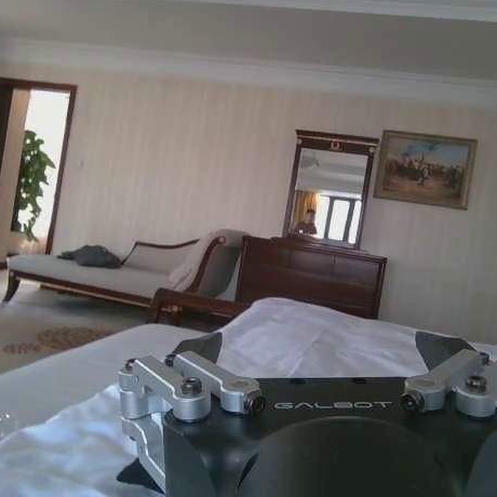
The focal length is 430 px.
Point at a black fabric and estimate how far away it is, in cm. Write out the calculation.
Position in the image: (92, 254)
Edges: (62, 253), (119, 258)
Apparent span = √((119 - 62)² + (258 - 253)²) = 57 px
Physical span ≈ 51.9 cm
Depth = focal length · physical span / apparent span = 430 · 51.9 / 57 = 391.5 cm
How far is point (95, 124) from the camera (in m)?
4.154
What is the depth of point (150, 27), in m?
3.528
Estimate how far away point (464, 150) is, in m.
3.586
